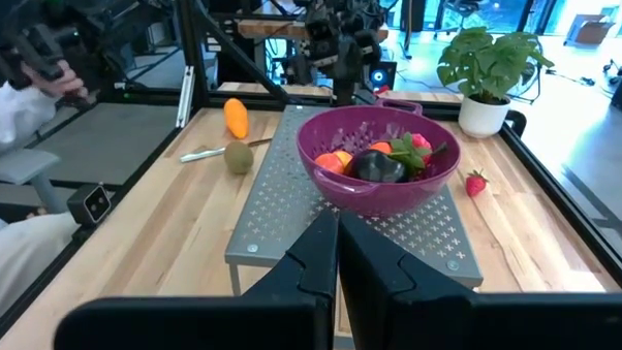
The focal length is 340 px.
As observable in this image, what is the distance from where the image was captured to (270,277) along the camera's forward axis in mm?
65

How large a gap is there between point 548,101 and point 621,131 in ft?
2.24

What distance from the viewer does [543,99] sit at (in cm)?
328.2

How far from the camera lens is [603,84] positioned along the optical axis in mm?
3465

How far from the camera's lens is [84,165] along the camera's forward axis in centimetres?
212.5

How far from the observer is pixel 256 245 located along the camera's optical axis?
294 mm

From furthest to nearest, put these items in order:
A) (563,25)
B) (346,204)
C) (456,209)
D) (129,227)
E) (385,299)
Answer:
(563,25)
(129,227)
(456,209)
(346,204)
(385,299)

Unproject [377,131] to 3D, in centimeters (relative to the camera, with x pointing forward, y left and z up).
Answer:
(36.7, -7.3, 4.7)

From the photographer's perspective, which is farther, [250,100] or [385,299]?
[250,100]

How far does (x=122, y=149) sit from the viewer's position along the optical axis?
90.38 inches

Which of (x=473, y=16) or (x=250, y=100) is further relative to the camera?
(x=473, y=16)

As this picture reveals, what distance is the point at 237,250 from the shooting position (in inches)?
11.41

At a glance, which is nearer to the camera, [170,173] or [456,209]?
[456,209]

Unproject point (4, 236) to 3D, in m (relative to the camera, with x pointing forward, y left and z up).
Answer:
(0.539, 0.495, -0.100)

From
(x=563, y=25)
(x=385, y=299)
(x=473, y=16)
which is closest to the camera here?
(x=385, y=299)

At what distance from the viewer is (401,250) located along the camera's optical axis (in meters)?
0.08

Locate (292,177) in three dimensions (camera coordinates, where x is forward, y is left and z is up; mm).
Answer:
(379, 20, -2)

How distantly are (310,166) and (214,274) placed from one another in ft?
0.80

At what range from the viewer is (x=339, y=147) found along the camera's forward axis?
0.36 metres

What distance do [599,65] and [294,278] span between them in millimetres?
5257

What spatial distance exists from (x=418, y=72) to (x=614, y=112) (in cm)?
179.0

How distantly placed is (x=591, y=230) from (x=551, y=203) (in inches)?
3.23

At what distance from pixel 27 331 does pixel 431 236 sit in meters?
0.44
